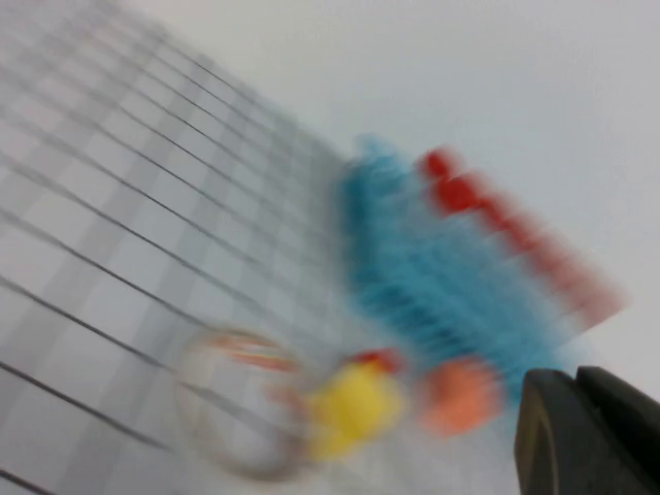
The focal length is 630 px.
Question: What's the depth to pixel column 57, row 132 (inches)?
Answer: 14.6

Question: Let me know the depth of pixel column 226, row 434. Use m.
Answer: 0.293

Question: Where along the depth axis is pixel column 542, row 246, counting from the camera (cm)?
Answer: 56.9

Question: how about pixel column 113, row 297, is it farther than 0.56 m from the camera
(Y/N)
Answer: N

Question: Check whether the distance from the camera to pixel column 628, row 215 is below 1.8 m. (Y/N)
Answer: Y

